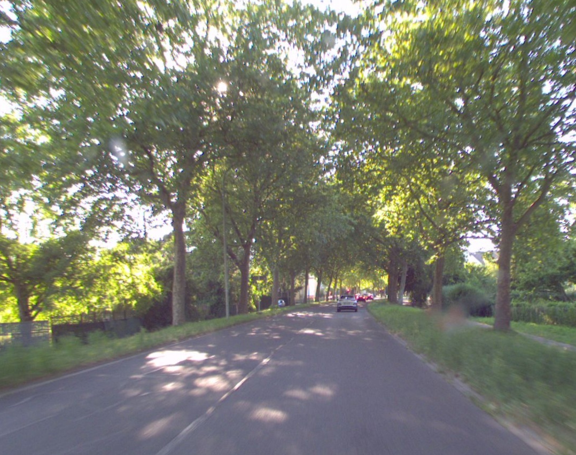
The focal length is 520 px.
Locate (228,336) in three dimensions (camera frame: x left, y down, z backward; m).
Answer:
(2.15, 4.04, -19.06)

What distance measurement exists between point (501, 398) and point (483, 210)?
70.9ft

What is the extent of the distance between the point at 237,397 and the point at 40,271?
22157mm

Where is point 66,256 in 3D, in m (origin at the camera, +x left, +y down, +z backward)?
(11.22, 1.59, -27.37)

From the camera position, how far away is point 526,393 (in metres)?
5.98

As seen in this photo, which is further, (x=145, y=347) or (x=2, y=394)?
(x=145, y=347)

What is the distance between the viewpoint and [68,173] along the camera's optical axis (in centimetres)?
2104

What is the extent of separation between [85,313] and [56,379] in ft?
73.0

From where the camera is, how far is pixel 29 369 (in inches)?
400

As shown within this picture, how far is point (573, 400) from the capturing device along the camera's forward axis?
19.7 feet

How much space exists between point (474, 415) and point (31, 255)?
25.1 metres

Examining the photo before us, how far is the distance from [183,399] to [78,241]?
21.7 m

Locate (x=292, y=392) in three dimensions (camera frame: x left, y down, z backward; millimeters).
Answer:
(-75, 2546, -7859)

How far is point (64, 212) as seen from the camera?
20268 mm

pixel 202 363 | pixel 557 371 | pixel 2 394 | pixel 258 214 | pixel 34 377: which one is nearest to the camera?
pixel 557 371

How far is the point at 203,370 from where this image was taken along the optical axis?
10.4 meters

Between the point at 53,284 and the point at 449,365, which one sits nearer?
the point at 449,365

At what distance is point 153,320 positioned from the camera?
37952mm

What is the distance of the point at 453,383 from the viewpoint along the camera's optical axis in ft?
27.2

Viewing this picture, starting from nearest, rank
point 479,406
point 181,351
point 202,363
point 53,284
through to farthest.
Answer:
point 479,406
point 202,363
point 181,351
point 53,284

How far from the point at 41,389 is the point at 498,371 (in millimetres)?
7338

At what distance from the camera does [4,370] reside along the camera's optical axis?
926cm

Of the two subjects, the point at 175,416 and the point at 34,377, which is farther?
the point at 34,377
